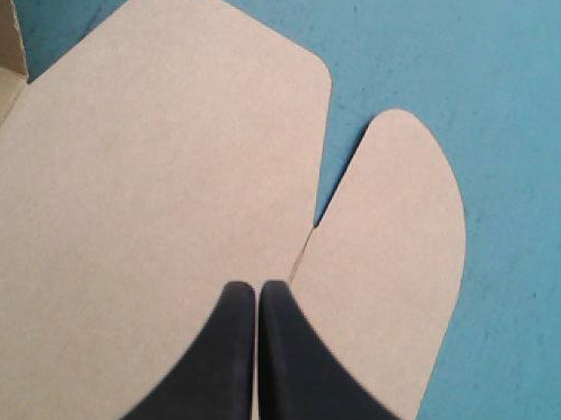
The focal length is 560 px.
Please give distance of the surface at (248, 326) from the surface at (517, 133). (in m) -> 0.339m
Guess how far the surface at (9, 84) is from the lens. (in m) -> 0.301m
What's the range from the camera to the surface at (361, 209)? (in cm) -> 34.9cm
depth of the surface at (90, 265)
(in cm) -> 30.1cm
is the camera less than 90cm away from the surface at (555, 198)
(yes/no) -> yes
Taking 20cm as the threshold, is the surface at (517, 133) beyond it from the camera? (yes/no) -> yes
